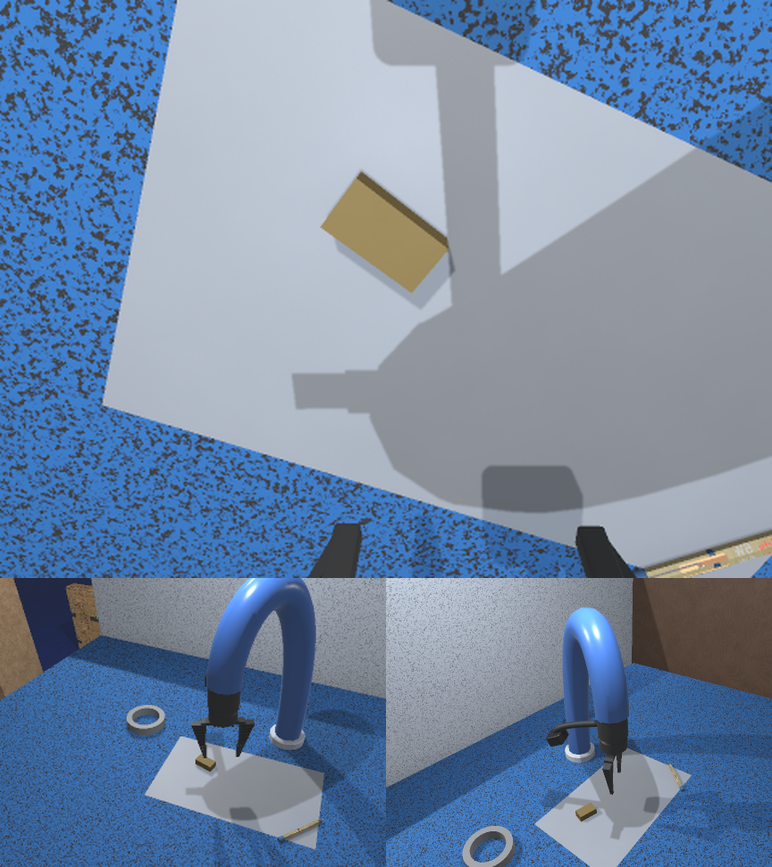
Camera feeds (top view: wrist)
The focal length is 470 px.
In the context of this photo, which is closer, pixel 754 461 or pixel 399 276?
pixel 399 276

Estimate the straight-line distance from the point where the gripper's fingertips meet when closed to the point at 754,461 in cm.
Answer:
19.5

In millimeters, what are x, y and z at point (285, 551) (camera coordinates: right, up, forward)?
(-56, -149, 276)

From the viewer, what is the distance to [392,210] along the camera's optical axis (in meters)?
0.18

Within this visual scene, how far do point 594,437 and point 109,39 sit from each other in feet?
0.88

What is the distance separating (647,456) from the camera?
0.765 feet

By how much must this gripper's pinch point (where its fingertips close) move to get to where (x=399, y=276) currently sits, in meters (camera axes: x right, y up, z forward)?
(-0.018, 0.075, 0.055)

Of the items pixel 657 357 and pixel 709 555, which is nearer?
pixel 657 357

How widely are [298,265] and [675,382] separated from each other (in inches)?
7.30

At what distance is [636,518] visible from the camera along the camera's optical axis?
0.25 m

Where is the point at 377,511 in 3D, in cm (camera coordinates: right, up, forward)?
(-0.4, -12.1, 26.0)

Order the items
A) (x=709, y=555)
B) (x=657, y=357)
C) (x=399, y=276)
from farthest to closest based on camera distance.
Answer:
(x=709, y=555) → (x=657, y=357) → (x=399, y=276)

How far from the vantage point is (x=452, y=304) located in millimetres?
210

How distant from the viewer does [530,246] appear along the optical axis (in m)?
0.20

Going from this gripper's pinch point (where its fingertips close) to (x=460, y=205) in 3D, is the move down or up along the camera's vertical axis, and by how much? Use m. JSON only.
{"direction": "up", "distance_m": 0.105}

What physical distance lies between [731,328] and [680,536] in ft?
0.43

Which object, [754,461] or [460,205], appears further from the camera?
[754,461]

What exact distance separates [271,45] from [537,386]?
0.601ft

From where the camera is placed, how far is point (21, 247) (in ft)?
0.71

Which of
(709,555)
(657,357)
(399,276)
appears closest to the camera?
(399,276)

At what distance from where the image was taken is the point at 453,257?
0.661 feet

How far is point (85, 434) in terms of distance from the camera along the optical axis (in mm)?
253

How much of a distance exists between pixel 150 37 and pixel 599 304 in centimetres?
20.6

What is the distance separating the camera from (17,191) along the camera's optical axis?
0.21 m

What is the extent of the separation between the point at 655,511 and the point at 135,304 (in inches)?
11.16

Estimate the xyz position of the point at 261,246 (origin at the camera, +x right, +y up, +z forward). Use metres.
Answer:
(-0.052, 0.018, 0.207)
